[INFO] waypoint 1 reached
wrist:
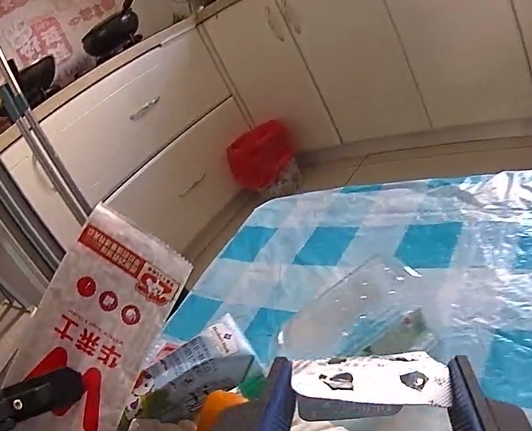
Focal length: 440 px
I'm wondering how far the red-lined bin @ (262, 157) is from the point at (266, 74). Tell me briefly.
Just about 0.32 m.

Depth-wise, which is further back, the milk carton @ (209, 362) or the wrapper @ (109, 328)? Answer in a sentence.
The milk carton is farther.

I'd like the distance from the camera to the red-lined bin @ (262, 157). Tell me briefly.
Looks like 1.57 m.

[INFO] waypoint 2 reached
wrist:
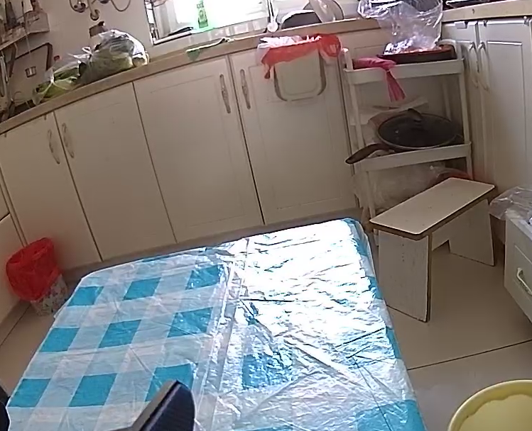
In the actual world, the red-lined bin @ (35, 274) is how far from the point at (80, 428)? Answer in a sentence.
They're about 1.37 m apart.

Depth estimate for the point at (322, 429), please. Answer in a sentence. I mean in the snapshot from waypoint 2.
The depth is 0.33 m.

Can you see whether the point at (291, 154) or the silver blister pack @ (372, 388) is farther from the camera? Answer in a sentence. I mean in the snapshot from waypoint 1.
The more distant is the point at (291, 154).

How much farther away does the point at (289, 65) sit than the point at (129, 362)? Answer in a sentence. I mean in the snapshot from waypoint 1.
My estimate is 1.30 m.

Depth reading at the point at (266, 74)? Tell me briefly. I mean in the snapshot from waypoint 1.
1.59 m from the camera.

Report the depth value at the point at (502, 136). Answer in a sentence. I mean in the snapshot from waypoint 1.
Its depth is about 1.21 m.

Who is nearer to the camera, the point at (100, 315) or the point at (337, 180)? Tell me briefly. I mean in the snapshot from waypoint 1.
The point at (100, 315), I think.

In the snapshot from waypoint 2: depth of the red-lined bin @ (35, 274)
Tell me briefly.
1.57 m from the camera.

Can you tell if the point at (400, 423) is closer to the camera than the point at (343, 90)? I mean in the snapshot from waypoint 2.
yes

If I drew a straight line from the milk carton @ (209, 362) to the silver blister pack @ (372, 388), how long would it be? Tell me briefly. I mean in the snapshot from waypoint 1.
0.21 m or so.

